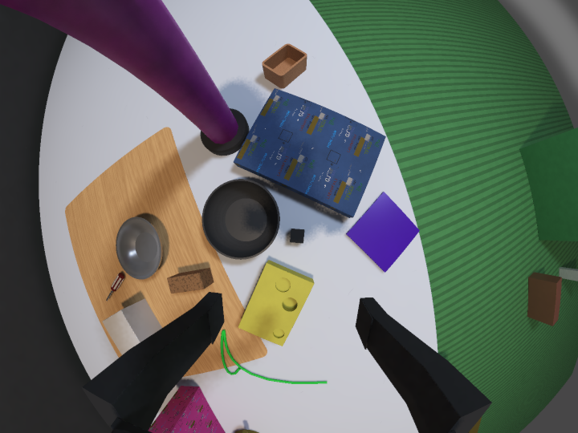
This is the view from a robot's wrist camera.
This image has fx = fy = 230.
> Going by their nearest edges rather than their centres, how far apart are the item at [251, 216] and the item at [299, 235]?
0.8 inches.
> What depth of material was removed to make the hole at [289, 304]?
0.6 inches.
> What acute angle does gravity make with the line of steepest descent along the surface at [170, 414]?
0 deg.
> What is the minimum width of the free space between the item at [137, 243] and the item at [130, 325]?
2.0 inches.
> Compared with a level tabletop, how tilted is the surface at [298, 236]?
0 deg.
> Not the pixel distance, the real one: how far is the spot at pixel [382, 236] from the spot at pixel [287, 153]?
8.5 inches.
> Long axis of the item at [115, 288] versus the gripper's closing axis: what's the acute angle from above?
48 deg.
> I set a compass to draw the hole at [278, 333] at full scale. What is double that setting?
0.8 inches.
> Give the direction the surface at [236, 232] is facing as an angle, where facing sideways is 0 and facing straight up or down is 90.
89 deg.
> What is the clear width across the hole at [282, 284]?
1.0 inches.
